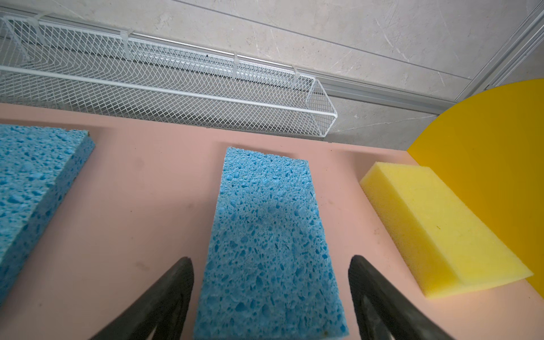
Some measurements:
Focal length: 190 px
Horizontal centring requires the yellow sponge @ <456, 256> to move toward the left.
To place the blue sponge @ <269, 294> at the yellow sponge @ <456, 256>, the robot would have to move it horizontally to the right in the image.
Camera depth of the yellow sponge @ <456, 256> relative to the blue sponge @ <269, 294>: farther.
